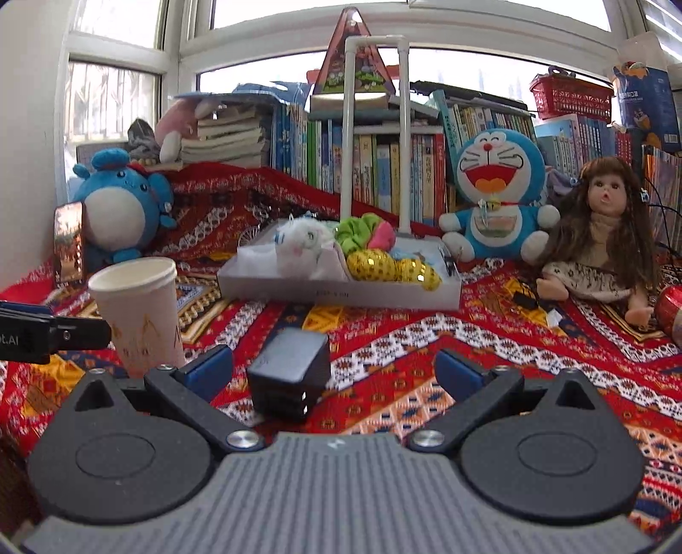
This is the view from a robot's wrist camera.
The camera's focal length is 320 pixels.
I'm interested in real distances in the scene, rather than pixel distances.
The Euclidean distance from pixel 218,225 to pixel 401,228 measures 36.6 cm.
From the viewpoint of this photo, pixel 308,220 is 38.0 cm away.
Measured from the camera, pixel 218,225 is 61.7 cm away.
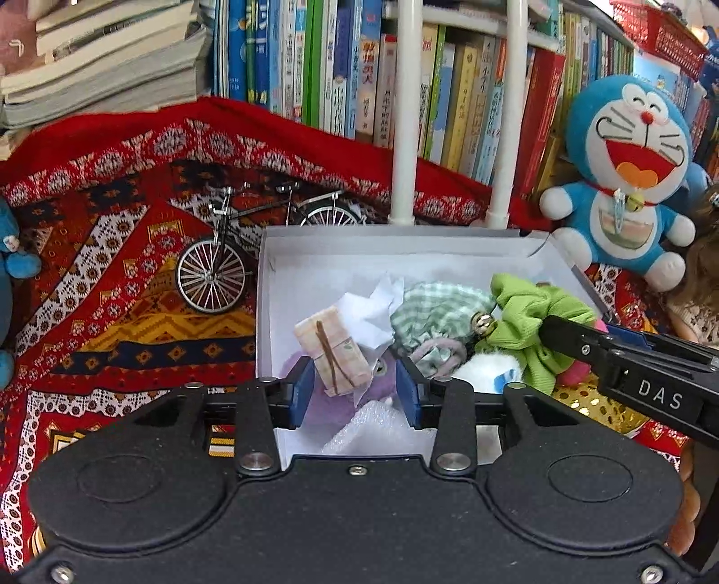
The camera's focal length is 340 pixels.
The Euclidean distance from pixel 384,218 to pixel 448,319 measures 14.3 cm.
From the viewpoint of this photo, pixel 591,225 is 31.7 cm away.
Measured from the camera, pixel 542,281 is 28.8 cm away.
